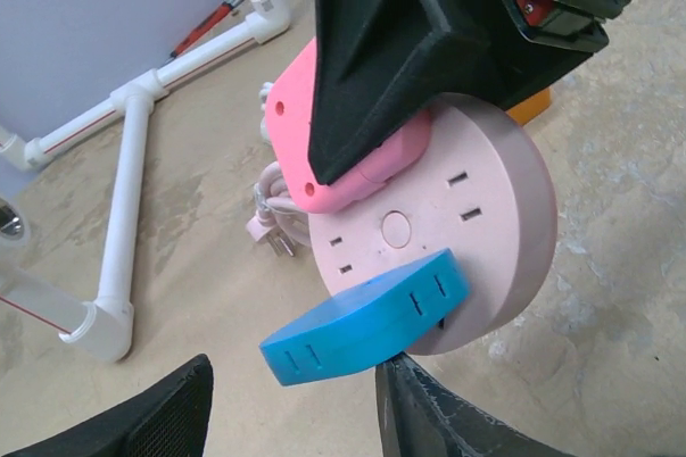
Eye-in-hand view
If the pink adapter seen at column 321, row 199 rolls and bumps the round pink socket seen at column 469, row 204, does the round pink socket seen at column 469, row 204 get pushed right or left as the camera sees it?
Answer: Right
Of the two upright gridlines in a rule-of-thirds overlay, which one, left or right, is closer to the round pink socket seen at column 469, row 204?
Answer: Right
